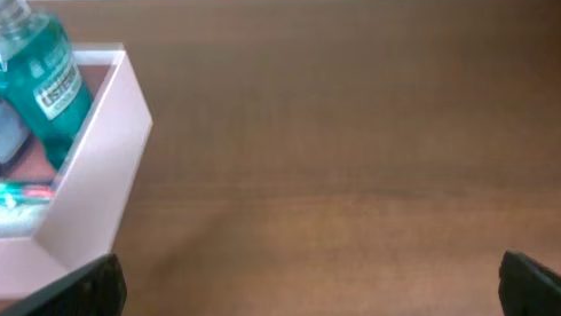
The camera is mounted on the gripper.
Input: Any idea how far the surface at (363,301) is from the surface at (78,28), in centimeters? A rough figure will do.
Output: 54
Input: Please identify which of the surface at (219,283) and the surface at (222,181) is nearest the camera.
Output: surface at (219,283)
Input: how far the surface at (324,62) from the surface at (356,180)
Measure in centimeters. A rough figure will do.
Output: 19
